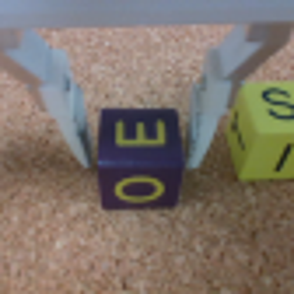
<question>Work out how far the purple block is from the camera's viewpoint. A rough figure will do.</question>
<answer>0.15 m.</answer>
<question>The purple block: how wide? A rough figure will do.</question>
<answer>0.03 m.</answer>
